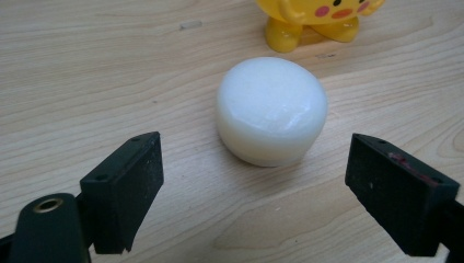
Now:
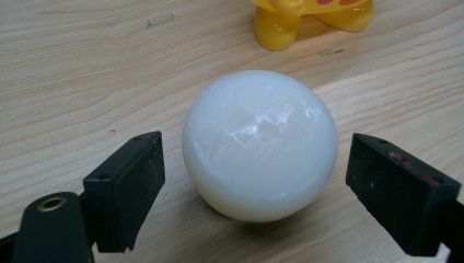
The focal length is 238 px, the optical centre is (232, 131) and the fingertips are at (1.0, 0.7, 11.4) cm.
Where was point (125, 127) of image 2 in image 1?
[164, 100]
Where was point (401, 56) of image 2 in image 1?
[380, 62]
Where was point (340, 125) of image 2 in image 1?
[331, 107]
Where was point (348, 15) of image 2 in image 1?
[339, 29]
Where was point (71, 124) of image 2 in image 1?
[123, 95]
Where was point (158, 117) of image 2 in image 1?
[190, 94]
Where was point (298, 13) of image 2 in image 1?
[300, 22]
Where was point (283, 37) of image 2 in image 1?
[288, 42]
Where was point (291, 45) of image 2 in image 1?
[294, 49]
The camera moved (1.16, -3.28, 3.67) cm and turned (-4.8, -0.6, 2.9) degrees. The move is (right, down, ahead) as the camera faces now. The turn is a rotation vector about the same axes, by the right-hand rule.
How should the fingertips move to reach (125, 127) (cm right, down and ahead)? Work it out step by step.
Same point in image 1: (164, 100)
Lens distortion: small
Corrected for the turn = (164, 100) rotated by (4.8, 0.6, -2.9) degrees = (164, 83)
Shift in y = 83 - 127 = -44 px
Pixels from centre = 83 - 131 = -48 px
Depth = (focal length · move down - pixels from centre · move ahead) / shift = (238 · (-3.28) - (-48) · 3.67) / (-44) = (-780.64 - (-176.16)) / (-44) = -604.48 / (-44) = 13.7 cm
Right of the camera = (x - centre x) · depth / focal length = (125 - 232) · 13.7 / 238 = -6.2 cm
Down from the camera = (y - centre y) · depth / focal length = (127 - 131) · 13.7 / 238 = -0.2 cm
From the fingertips = (right, down, depth) - fingertips = (-6.2, -0.2, 13.7) - (1.0, 0.7, 11.4) = (-7.2, -0.9, 2.3) cm
Is that point where the fingertips would close? no
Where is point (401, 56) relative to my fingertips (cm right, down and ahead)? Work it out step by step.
Same point in image 1: (380, 62)
Lens distortion: small
Corrected for the turn = (380, 62) rotated by (4.8, 0.6, -2.9) degrees = (384, 31)
Shift in y = 31 - 56 = -25 px
Pixels from centre = 31 - 131 = -100 px
Depth = (focal length · move down - pixels from centre · move ahead) / shift = (238 · (-3.28) - (-100) · 3.67) / (-25) = (-780.64 - (-367)) / (-25) = -413.64 / (-25) = 16.5 cm
Right of the camera = (x - centre x) · depth / focal length = (401 - 232) · 16.5 / 238 = 11.7 cm
Down from the camera = (y - centre y) · depth / focal length = (56 - 131) · 16.5 / 238 = -5.2 cm
From the fingertips = (right, down, depth) - fingertips = (11.7, -5.2, 16.5) - (1.0, 0.7, 11.4) = (10.7, -5.9, 5.1) cm
Is that point where the fingertips would close? no
